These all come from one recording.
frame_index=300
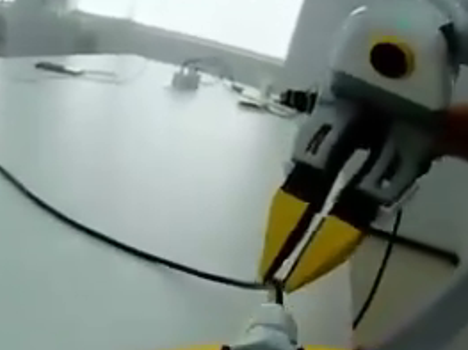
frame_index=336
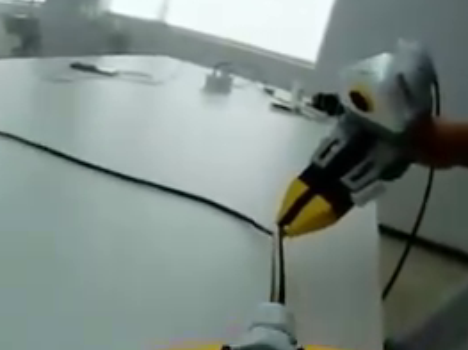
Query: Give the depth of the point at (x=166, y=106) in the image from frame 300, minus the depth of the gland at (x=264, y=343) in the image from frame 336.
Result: 88 centimeters
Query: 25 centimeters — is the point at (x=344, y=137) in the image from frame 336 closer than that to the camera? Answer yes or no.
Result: no
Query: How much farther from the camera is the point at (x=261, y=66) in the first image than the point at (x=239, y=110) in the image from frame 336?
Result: 133 centimeters
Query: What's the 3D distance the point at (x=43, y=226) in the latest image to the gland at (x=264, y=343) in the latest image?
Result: 31 centimeters
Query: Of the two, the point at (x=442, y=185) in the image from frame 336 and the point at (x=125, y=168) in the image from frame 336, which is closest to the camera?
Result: the point at (x=125, y=168) in the image from frame 336
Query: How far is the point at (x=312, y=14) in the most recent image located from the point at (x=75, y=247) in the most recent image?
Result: 236 centimeters
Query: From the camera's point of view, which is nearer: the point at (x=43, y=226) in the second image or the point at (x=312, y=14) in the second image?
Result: the point at (x=43, y=226) in the second image
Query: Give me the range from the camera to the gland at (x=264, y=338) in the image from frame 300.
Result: 11 centimeters
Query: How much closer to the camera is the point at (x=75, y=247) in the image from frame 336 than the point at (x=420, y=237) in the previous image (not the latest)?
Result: 219 centimeters
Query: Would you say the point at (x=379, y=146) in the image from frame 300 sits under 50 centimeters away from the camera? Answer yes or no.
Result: yes
